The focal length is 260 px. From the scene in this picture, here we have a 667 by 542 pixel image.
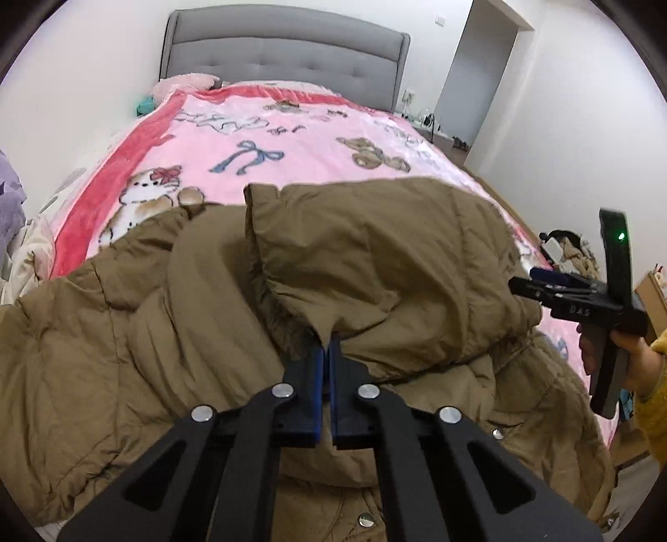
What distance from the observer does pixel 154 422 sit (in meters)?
0.125

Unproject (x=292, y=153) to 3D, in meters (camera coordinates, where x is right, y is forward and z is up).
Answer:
(-0.090, 0.554, 0.303)

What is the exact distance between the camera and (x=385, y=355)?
13.9 cm

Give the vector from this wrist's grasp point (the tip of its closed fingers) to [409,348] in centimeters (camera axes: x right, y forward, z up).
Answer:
(4.6, 1.1, -0.5)

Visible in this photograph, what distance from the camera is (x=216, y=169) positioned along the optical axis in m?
0.442

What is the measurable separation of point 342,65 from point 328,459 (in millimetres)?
1776

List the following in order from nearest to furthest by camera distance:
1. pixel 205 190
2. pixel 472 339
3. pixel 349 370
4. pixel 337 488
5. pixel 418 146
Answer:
pixel 349 370
pixel 337 488
pixel 472 339
pixel 205 190
pixel 418 146

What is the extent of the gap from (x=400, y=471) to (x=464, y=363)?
0.530 ft

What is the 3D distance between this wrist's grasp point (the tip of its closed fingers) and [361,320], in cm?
2.3

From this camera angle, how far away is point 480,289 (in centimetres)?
17.0

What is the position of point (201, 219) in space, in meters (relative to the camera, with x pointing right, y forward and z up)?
(-0.115, 0.205, 0.055)

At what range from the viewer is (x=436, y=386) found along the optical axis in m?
0.157

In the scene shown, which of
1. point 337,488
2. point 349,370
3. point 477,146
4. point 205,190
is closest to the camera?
point 349,370

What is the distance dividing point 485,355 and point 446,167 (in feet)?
2.710

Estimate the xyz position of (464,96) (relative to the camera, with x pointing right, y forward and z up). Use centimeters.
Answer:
(172.4, 233.0, 237.0)

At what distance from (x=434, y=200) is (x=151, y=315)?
0.232 metres

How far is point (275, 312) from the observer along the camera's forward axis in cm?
14.6

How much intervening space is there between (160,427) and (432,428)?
167 mm

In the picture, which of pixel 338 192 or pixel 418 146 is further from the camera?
pixel 418 146

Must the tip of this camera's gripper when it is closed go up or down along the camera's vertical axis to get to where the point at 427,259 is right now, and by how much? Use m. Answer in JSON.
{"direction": "up", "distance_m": 0.048}

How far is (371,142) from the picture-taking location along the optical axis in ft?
2.413

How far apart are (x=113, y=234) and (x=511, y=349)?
0.566m

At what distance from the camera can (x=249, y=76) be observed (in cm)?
107.7

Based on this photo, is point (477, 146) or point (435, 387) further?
point (477, 146)

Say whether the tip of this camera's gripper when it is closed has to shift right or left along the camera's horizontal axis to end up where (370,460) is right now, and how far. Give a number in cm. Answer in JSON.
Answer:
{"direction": "right", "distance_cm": 2.2}

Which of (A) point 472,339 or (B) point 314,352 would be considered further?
(A) point 472,339

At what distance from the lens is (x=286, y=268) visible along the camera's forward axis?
134 millimetres
